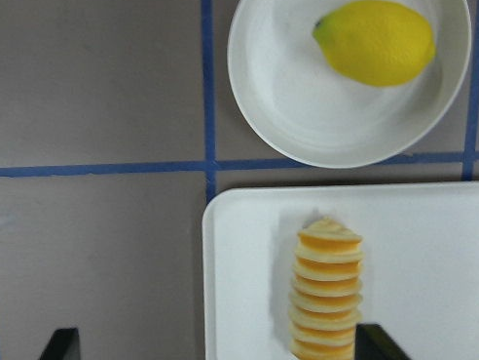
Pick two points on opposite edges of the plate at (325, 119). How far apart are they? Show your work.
Physical size ≈ 18.5 cm
Edge pixels: (228, 53), (468, 53)
Size in pixels = 468 - 228 = 240 px
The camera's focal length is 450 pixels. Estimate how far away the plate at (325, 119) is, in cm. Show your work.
Depth = focal length · physical size / size in pixels = 450 · 18.5 / 240 = 34.7 cm
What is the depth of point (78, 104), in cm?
39.1
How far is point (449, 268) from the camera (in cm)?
41.4
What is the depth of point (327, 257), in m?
0.39
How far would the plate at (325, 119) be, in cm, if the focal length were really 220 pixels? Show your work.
Depth = focal length · physical size / size in pixels = 220 · 18.5 / 240 = 17.0 cm
